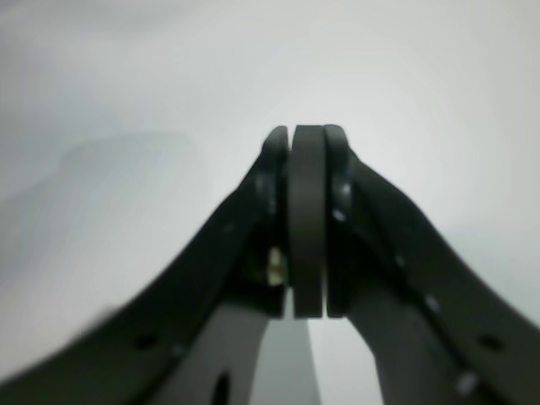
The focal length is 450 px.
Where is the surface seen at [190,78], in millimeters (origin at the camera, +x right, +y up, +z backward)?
(-28, 46, -170)

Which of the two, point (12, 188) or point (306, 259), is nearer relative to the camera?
point (306, 259)

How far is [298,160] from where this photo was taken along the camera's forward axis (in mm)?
94

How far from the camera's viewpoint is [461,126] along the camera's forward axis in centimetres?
16.9

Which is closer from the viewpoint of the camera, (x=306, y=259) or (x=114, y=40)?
(x=306, y=259)

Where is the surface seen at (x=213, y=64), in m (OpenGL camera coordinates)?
(-0.020, 0.051, -0.170)

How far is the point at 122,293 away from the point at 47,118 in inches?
2.59

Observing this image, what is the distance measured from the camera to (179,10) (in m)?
0.17

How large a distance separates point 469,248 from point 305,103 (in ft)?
0.28

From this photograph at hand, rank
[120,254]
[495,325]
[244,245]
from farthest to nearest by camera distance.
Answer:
[120,254] → [244,245] → [495,325]

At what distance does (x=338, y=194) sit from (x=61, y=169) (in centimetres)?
11.4

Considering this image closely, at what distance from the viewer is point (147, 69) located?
17.0cm

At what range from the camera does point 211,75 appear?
17.0 centimetres

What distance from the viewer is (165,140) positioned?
16.8 centimetres

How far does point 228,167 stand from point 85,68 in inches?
2.38

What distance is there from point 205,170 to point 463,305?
0.398 ft

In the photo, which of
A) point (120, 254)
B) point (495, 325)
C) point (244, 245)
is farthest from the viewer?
point (120, 254)

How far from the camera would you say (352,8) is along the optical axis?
17.2 cm

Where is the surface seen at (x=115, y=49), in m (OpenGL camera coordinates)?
(-0.054, 0.055, -0.170)

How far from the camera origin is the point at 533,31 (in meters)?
0.17

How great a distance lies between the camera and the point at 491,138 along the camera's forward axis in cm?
16.9

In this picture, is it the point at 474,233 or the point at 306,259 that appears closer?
the point at 306,259

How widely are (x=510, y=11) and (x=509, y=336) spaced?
0.17 metres
